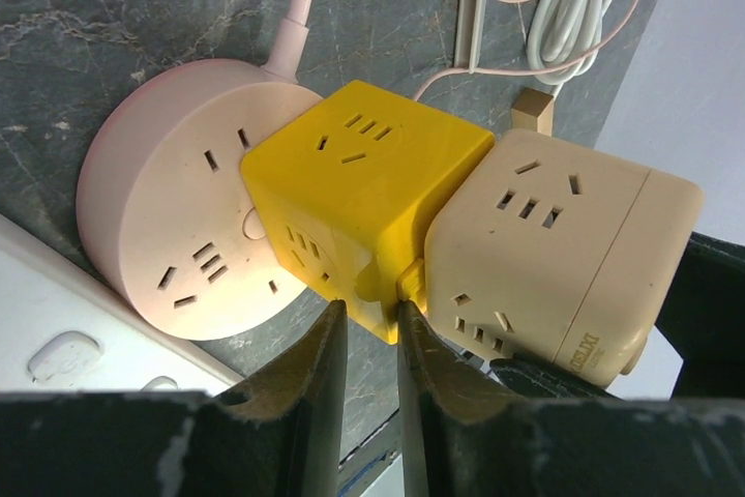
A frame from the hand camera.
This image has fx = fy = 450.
Q: Ignore everything else; how wide is the yellow cube located at 353,176?
A: 6.1 cm
Q: What's the z-distance of the round socket located at 165,206 from the camera?
A: 13.0 cm.
Q: What's the depth to the yellow cube located at 353,176?
A: Roughly 13.0 cm.
